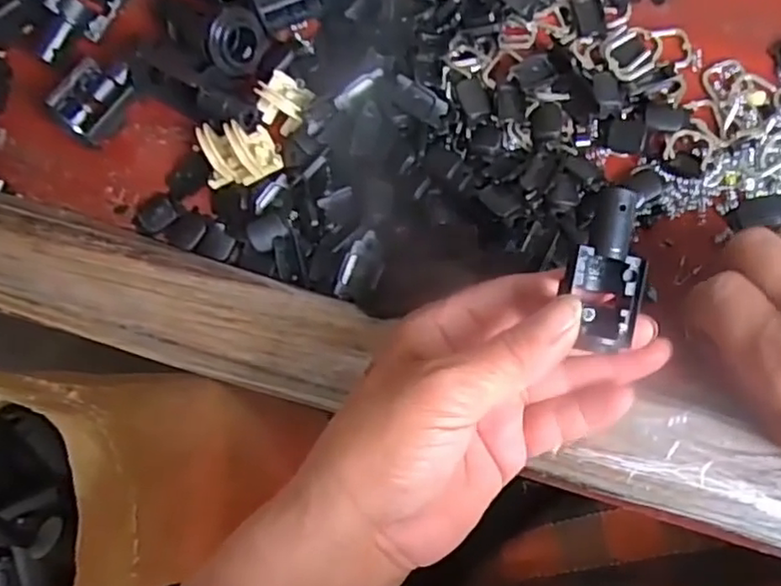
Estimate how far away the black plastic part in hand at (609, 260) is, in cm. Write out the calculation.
Edges: (626, 188), (587, 351)
Real size ≈ 5.6 cm
Size in the image = √((626 - 587)² + (351 - 188)²) = 168 px
Focal length ≈ 670 px
Distance = focal length × real size / size in the image = 670 × 5.6 / 168 = 22.3 cm
